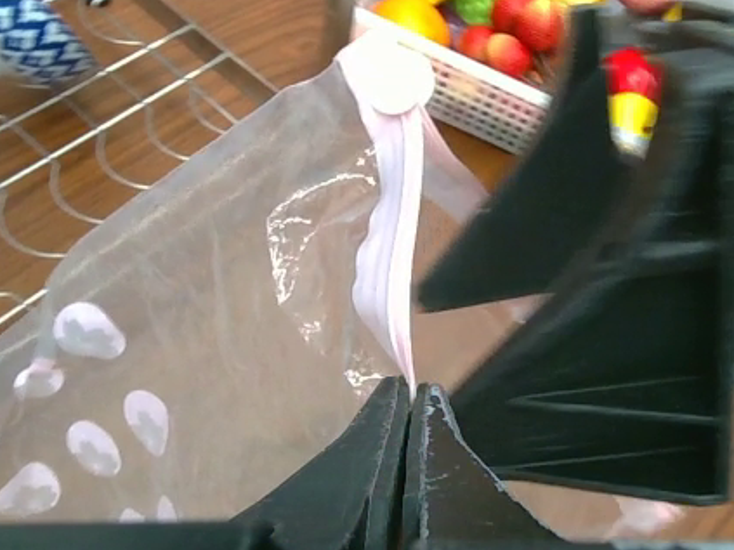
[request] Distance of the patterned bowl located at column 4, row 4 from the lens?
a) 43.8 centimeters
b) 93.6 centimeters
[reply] a
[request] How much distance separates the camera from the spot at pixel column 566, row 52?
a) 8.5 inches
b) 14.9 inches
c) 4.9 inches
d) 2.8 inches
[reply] a
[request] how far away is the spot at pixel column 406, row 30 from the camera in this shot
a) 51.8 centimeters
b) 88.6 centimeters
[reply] a
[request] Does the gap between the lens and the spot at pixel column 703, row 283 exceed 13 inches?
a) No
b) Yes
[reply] a
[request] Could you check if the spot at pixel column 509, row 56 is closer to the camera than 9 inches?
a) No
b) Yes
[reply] a
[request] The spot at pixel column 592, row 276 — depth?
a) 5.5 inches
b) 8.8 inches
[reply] a
